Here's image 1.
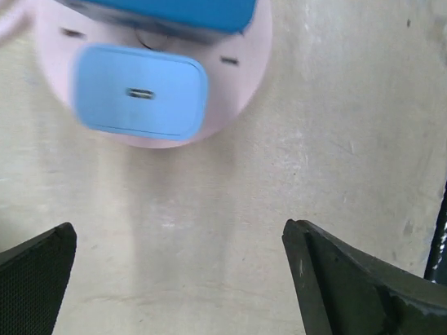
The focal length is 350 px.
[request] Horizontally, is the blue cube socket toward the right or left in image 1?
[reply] left
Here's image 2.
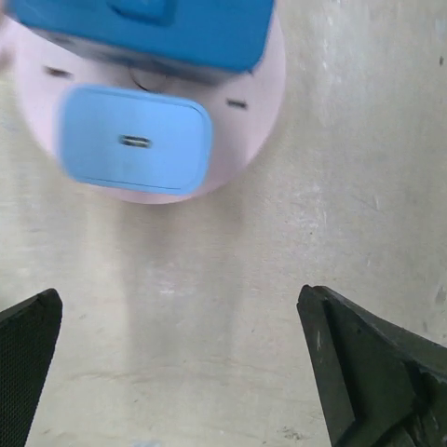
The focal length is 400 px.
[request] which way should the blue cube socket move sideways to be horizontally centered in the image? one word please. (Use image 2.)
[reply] right
